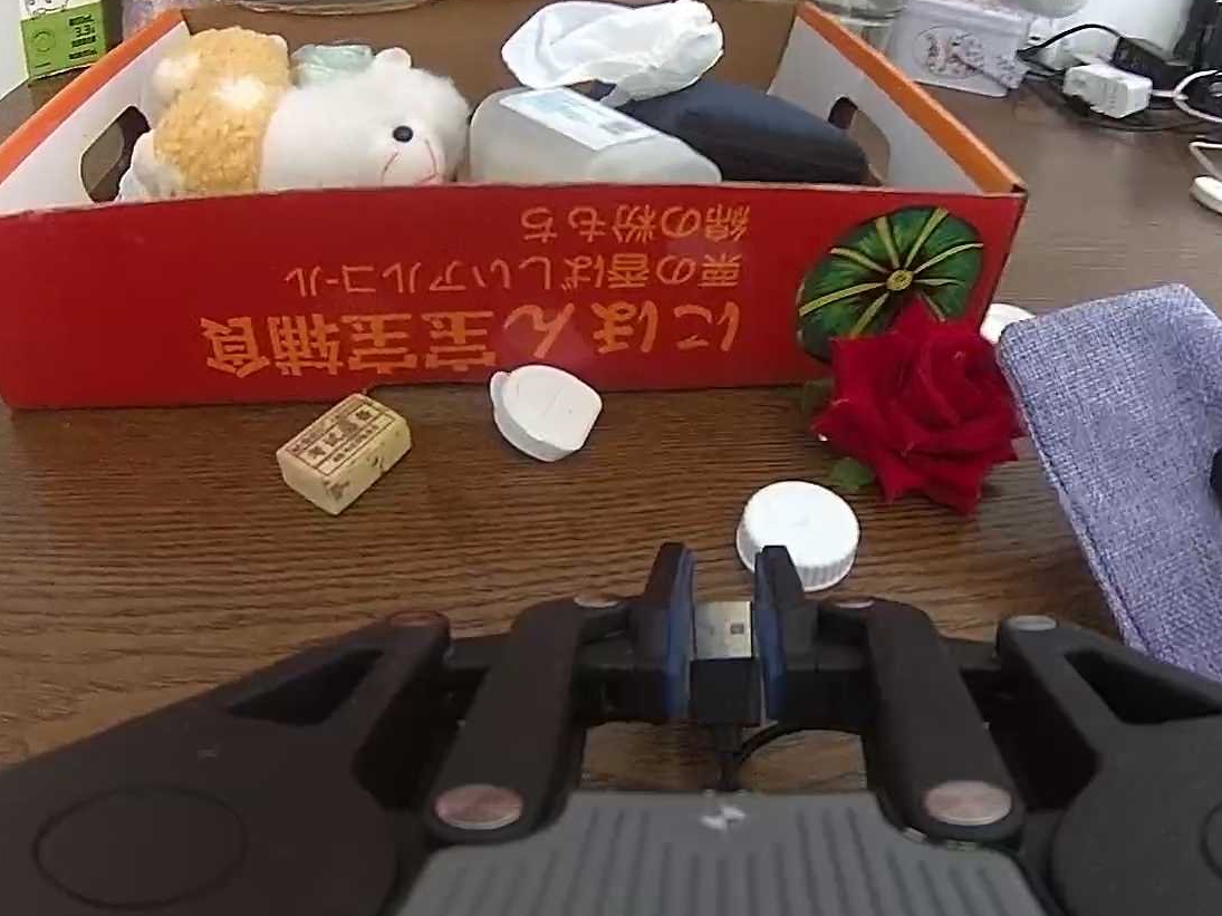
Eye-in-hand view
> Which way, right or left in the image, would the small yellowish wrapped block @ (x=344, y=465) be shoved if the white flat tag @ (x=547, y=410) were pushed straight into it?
Left.
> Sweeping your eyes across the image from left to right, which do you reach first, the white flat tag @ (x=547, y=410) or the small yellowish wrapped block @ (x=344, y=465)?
The small yellowish wrapped block.
